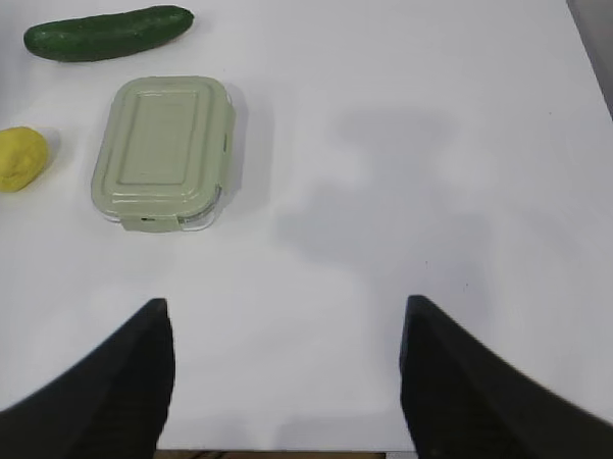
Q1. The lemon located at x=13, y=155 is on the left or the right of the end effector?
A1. Left!

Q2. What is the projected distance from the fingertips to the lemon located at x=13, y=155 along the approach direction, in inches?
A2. 12.9 in forward.

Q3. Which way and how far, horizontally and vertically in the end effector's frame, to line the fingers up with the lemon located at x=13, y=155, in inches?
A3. 9.0 in left and 2.0 in down.

